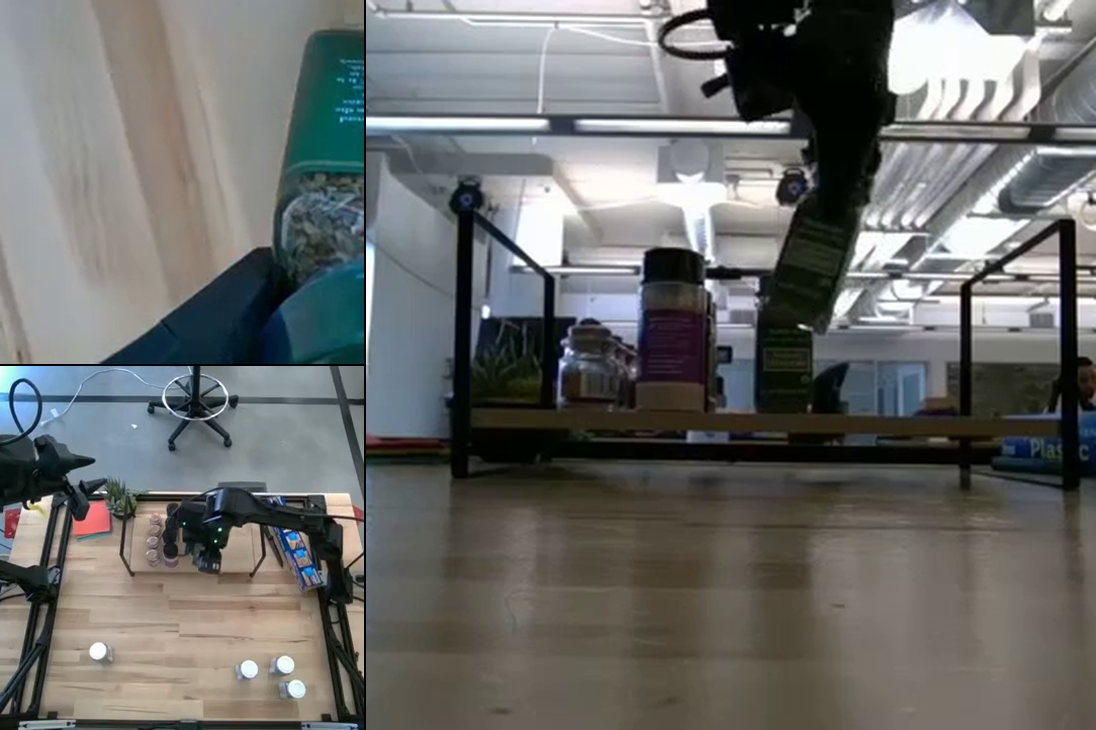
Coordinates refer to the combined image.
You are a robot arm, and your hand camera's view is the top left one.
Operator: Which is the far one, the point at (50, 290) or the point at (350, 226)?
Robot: the point at (50, 290)
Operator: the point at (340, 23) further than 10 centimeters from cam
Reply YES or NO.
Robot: YES
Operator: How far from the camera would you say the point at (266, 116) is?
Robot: about 27.5 centimeters
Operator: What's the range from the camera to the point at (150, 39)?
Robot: about 28.2 centimeters
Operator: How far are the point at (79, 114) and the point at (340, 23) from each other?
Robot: about 13.1 centimeters
